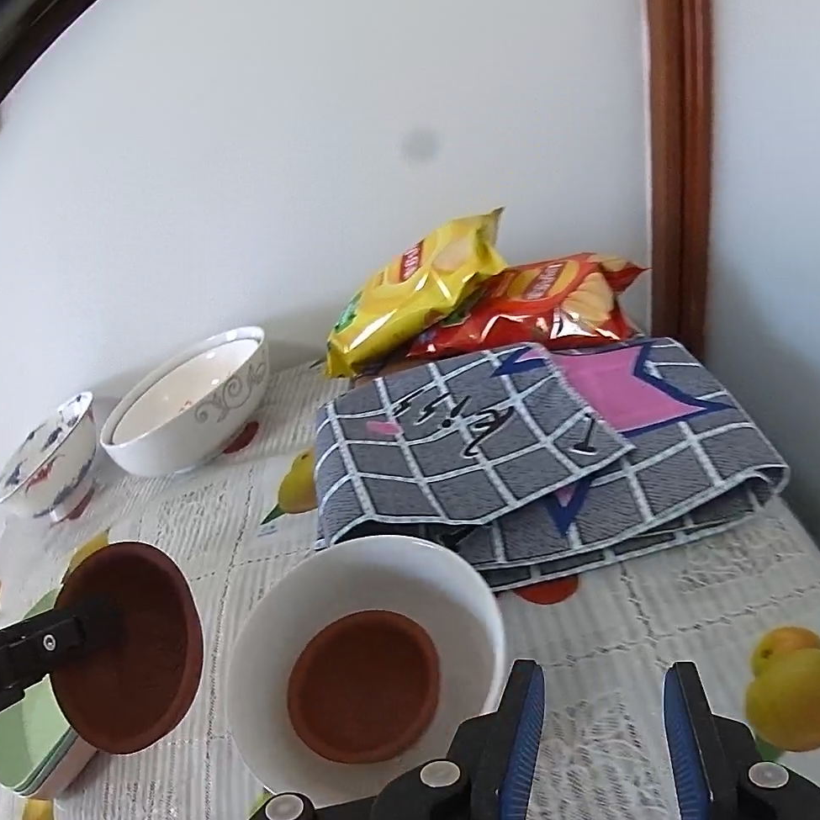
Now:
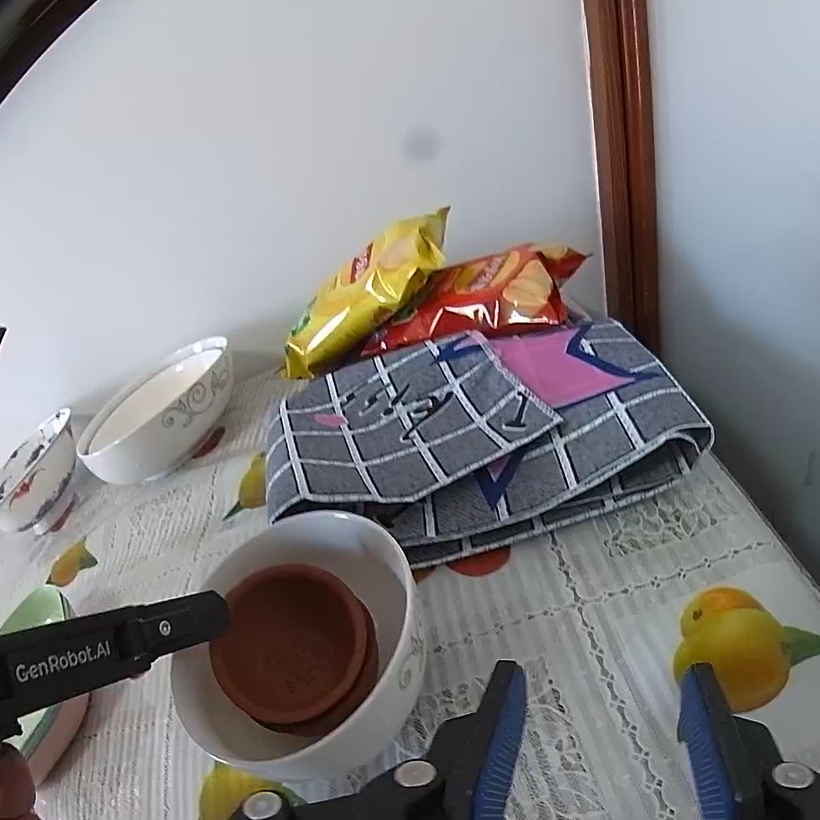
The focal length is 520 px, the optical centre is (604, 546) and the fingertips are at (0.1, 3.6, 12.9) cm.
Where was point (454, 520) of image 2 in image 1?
[524, 546]
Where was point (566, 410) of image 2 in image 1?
[635, 436]
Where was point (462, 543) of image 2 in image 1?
[530, 570]
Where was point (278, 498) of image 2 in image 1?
[339, 515]
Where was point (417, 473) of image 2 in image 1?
[483, 493]
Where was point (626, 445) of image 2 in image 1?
[703, 480]
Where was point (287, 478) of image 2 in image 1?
[346, 494]
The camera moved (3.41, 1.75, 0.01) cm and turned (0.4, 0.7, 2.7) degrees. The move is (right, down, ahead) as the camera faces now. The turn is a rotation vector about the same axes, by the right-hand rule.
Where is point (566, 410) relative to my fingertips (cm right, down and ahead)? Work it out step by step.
Match in image 1: (635, 436)
Lens distortion: small
Corrected for the turn = (635, 436) rotated by (-0.4, -0.7, -2.7) degrees = (623, 439)
Shift in x = 623 - 566 = 57 px
Pixels from centre = 623 - 604 = 19 px
Depth = (focal length · move right - pixels from centre · move ahead) / shift = (520 · 3.41 - 19 · 0.01) / 57 = (1773.2 - 0.19) / 57 = 1773.01 / 57 = 31.1 cm
Right of the camera ≈ -2.3 cm
Down from the camera ≈ -8.3 cm
Offset = (right, down, depth) - fingertips = (-2.3, -8.3, 31.1) - (0.1, 3.6, 12.9) = (-2.4, -11.9, 18.2) cm
If I closed now, would that point be between the fingertips? no
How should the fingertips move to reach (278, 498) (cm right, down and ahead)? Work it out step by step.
Match in image 1: (339, 515)
Lens distortion: too large to triangulate
Estimated depth ≈ 22.2 cm
Right of the camera ≈ -16.3 cm
Down from the camera ≈ -2.4 cm
Offset = (right, down, depth) - fingertips = (-16.3, -2.4, 22.2) - (0.1, 3.6, 12.9) = (-16.4, -6.0, 9.3) cm
If I closed now, would that point be between the fingertips? no
